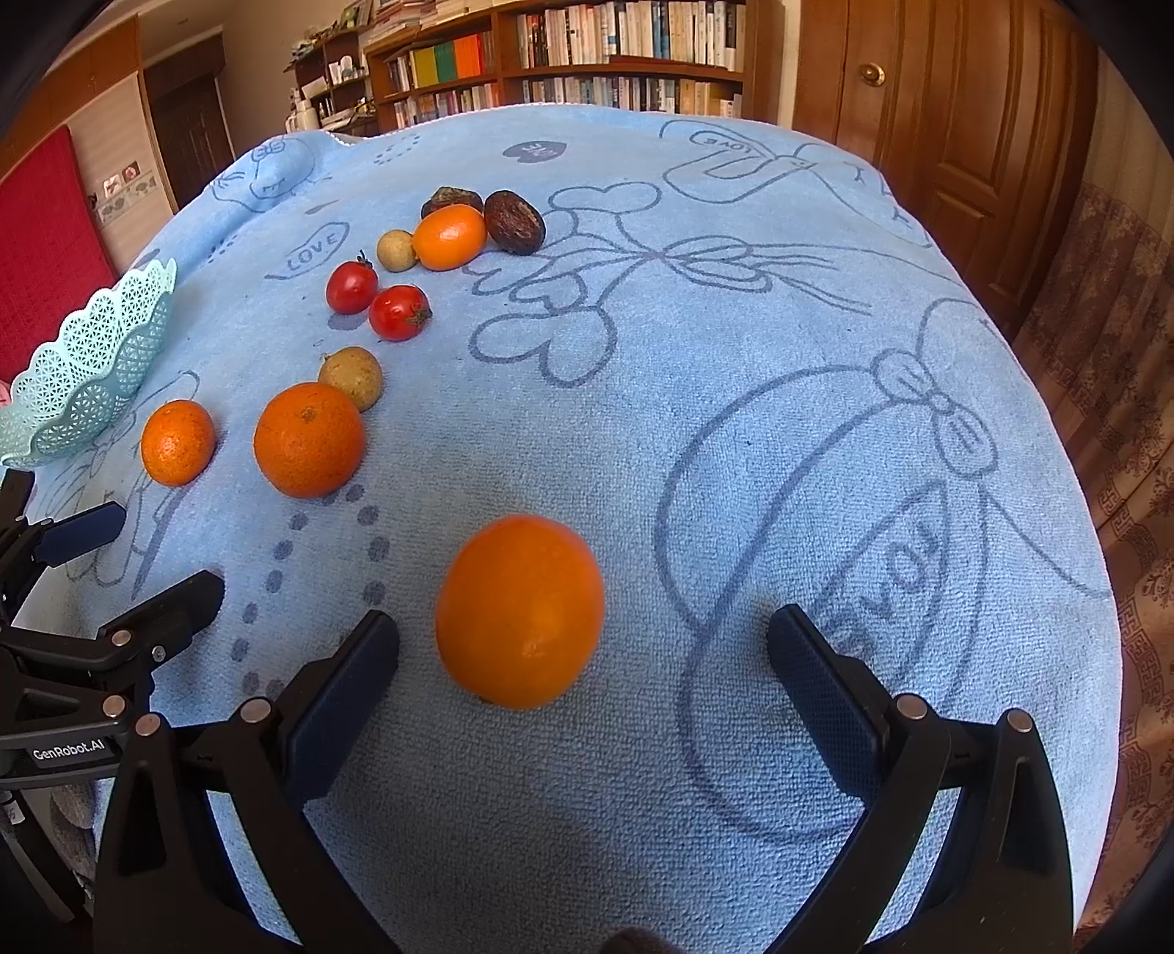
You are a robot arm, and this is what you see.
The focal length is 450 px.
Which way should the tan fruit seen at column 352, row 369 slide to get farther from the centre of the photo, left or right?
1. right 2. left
2
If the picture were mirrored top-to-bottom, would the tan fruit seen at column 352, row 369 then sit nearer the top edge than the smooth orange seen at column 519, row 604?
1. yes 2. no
2
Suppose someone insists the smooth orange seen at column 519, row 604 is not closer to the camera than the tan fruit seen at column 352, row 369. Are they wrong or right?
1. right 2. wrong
2
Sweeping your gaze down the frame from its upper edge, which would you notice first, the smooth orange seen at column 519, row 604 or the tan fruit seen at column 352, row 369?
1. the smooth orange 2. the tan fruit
2
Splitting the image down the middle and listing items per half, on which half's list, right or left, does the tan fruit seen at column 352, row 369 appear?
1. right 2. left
2
